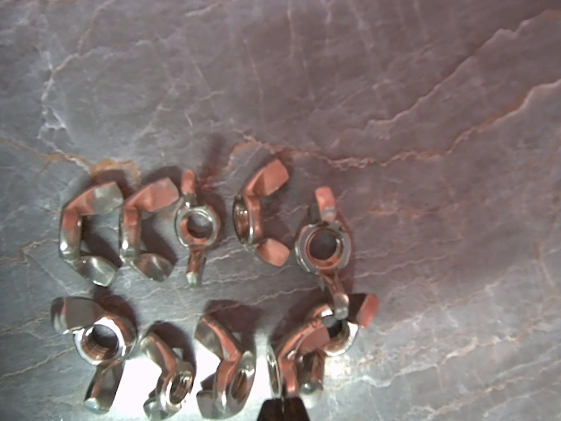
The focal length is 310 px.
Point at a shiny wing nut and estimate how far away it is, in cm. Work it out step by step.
Pixel: (219, 400)
Edges: (224, 327), (227, 417)
Apparent span = sqrt((227 - 224)^2 + (417 - 327)^2) = 90 px
Physical span ≈ 3.1 cm
Depth = focal length * physical span / apparent span = 310 * 3.1 / 90 = 10.7 cm
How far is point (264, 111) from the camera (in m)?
0.101
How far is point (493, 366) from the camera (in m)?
0.124
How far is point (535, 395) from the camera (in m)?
0.128
